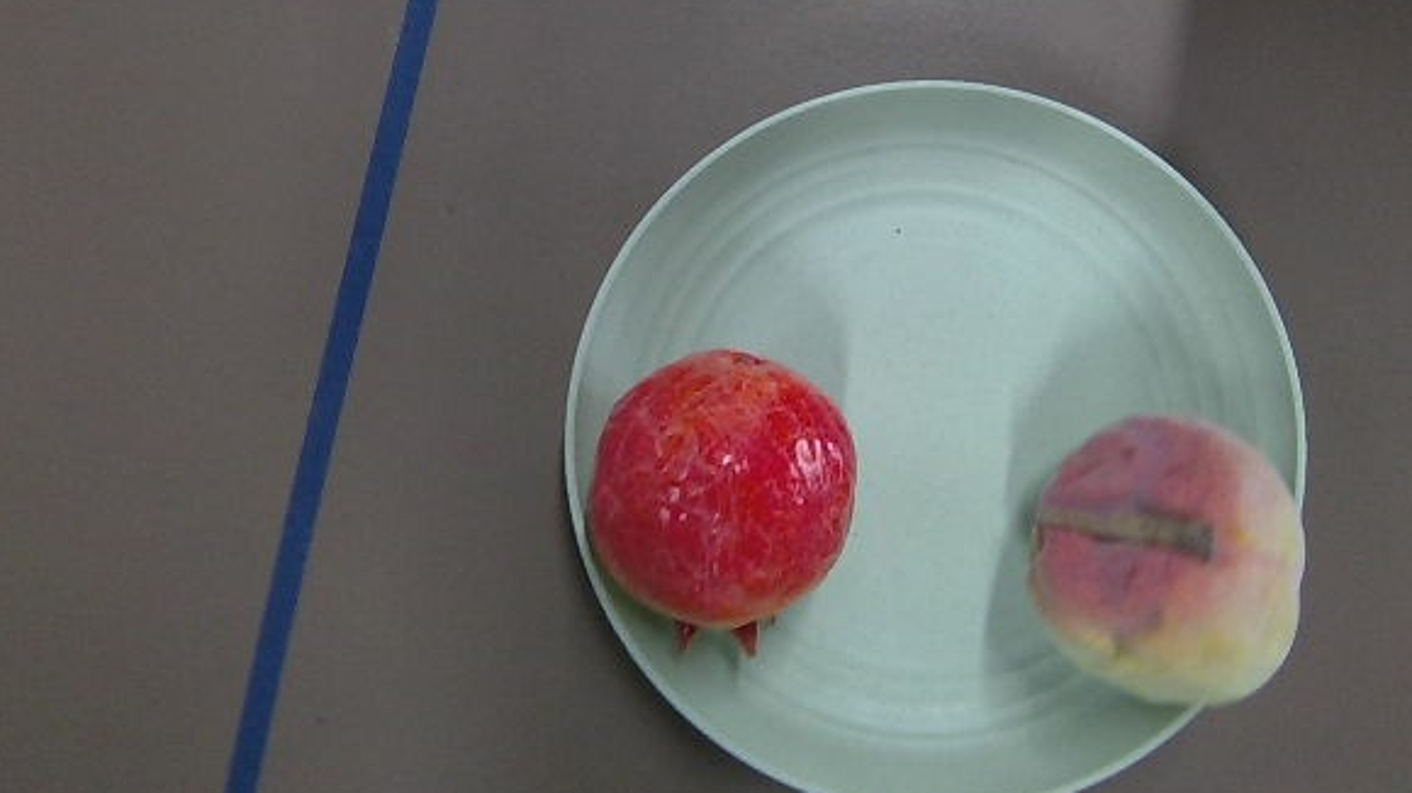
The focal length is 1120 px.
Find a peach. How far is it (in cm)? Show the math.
Pixel: (1189, 594)
Edge pixels: (1034, 547), (1301, 572)
Span in the image = √((1301 − 1034)² + (572 − 547)²) = 268 px
Real span ≈ 7.5 cm
Distance = focal length × real span ÷ span in the image = 1120 × 7.5 ÷ 268 = 31.3 cm
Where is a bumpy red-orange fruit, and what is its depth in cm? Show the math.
Pixel: (724, 492)
Edge pixels: (625, 588), (818, 389)
Span in the image = √((818 − 625)² + (588 − 389)²) = 277 px
Real span ≈ 7.7 cm
Distance = focal length × real span ÷ span in the image = 1120 × 7.7 ÷ 277 = 31.1 cm
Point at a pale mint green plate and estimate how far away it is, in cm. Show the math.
Pixel: (999, 280)
Edge pixels: (766, 771), (1084, 114)
Span in the image = √((1084 − 766)² + (771 − 114)²) = 730 px
Real span ≈ 22.8 cm
Distance = focal length × real span ÷ span in the image = 1120 × 22.8 ÷ 730 = 35.0 cm
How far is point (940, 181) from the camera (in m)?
0.38
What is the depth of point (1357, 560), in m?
0.38
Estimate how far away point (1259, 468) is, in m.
0.33
